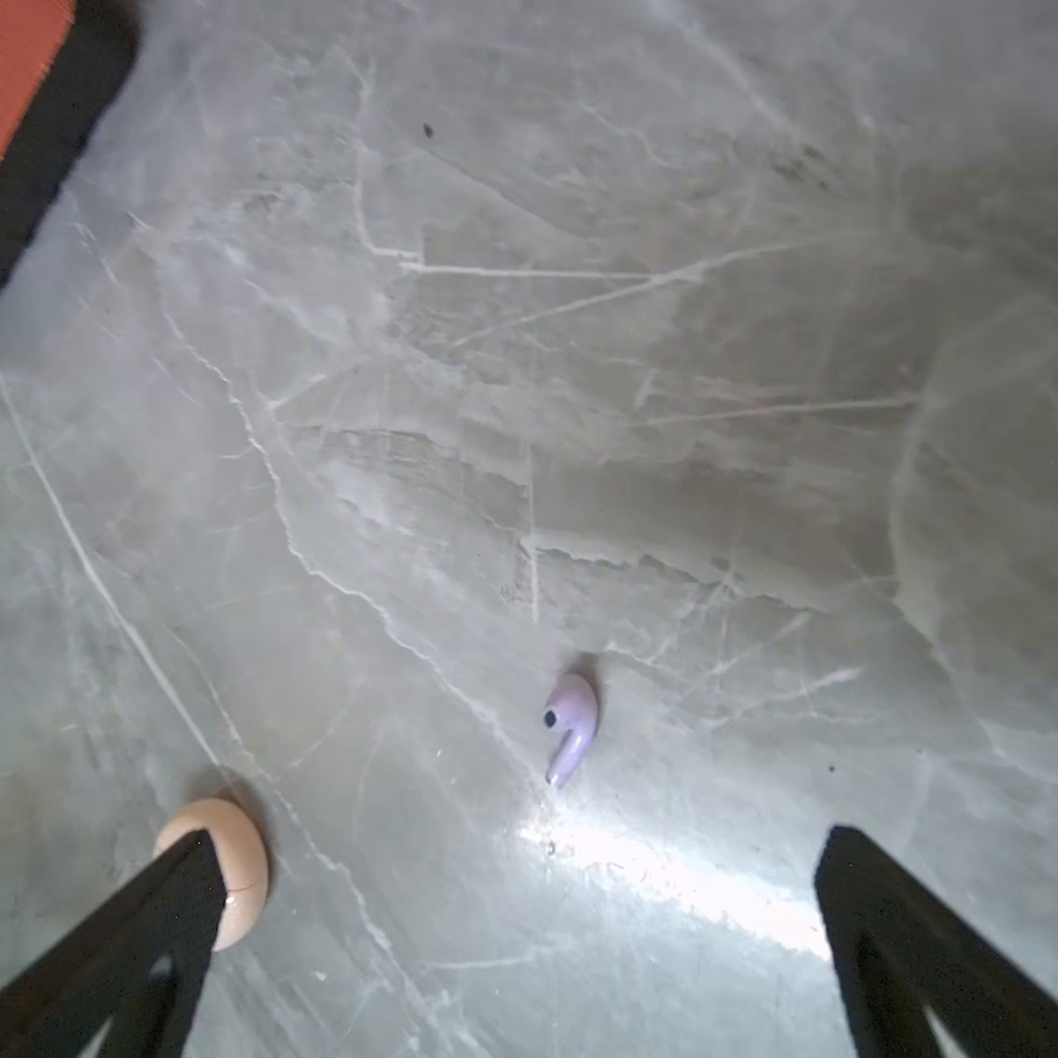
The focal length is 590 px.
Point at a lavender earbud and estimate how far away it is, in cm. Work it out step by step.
Location: (575, 714)
Opposite edges: (571, 674), (571, 773)
Apparent span = 773 - 674 = 99 px
Actual span: about 2.8 cm
Distance from the camera = focal length * actual span / apparent span = 590 * 2.8 / 99 = 16.7 cm
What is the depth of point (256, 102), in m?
0.226
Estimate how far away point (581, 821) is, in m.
0.176
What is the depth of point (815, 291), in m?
0.148
